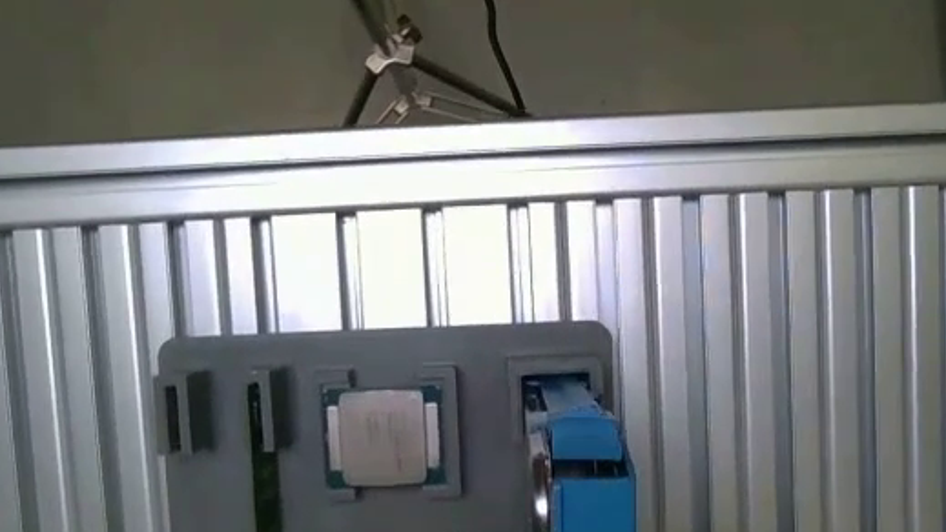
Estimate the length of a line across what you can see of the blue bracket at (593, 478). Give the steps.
Actual size ≈ 2.1 cm
Endpoints: (553, 486), (634, 471)
Size in pixels = √((634 - 553)² + (486 - 471)²) = 82 px
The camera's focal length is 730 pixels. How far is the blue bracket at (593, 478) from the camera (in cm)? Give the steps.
Distance = focal length × actual size / size in pixels = 730 × 2.1 / 82 = 18.7 cm
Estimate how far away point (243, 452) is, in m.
0.323
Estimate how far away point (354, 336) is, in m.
0.327
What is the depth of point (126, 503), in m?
0.333
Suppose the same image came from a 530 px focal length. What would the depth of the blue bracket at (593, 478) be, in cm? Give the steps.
Distance = focal length × actual size / size in pixels = 530 × 2.1 / 82 = 13.6 cm
